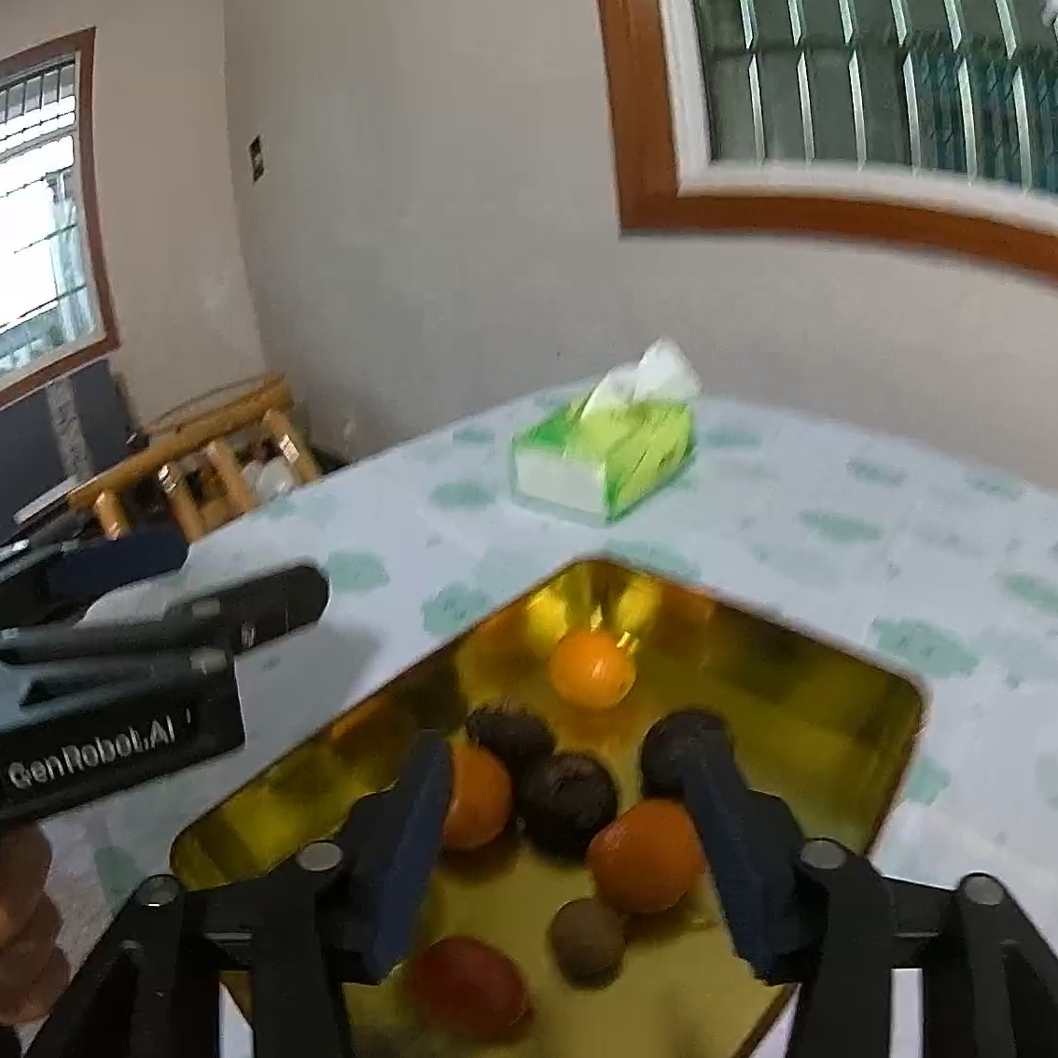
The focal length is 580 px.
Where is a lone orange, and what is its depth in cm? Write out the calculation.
Position in the image: (593, 669)
Opposite edges: (548, 668), (634, 668)
Size in pixels = 634 − 548 = 86 px
True size ≈ 3.9 cm
Distance from the camera = focal length × true size / size in pixels = 580 × 3.9 / 86 = 26.3 cm
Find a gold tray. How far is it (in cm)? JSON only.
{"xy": [899, 702], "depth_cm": 19.6}
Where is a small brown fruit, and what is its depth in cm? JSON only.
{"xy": [589, 939], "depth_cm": 15.5}
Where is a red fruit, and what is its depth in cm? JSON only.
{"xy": [470, 986], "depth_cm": 13.7}
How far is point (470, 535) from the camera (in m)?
0.41
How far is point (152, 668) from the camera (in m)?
0.08
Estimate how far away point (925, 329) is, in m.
0.59
